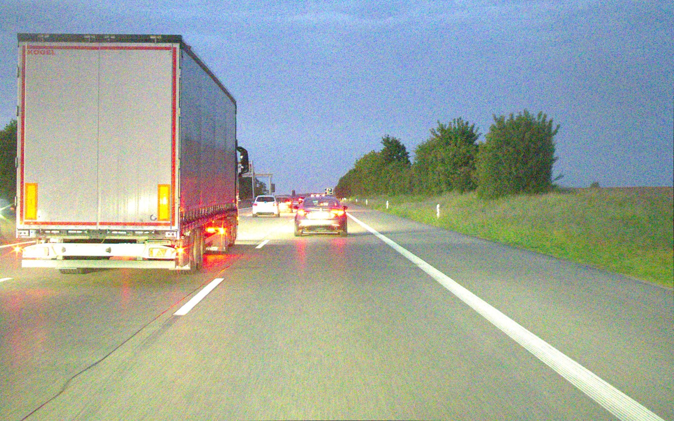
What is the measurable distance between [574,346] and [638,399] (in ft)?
9.81

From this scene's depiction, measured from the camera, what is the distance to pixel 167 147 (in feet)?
56.7

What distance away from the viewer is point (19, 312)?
595 inches

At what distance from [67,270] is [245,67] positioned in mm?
3953

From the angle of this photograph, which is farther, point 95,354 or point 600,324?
point 600,324

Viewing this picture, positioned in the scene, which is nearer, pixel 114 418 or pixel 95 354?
pixel 114 418

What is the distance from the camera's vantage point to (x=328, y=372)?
10.3m

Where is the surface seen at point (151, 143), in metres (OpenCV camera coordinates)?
(-2.67, -0.91, 17.47)

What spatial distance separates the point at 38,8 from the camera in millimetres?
17355

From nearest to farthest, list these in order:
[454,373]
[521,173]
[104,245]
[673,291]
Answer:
[454,373], [673,291], [104,245], [521,173]

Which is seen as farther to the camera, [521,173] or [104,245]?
[521,173]

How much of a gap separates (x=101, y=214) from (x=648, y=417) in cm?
1092

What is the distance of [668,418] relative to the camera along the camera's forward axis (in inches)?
320

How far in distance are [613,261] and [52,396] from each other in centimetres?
1849

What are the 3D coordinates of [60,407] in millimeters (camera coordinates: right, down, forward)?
(-1935, 1411, 8497)

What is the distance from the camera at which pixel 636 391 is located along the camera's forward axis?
9.30 metres

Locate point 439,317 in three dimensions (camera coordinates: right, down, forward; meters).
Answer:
(1.28, 1.36, 14.79)

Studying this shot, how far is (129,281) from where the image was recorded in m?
20.1

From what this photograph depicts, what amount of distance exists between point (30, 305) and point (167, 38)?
170 inches

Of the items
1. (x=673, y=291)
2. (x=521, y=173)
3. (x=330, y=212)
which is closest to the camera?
(x=673, y=291)

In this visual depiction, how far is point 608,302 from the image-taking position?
16791mm

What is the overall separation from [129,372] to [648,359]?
470 cm

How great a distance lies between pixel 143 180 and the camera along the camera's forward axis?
17.5m
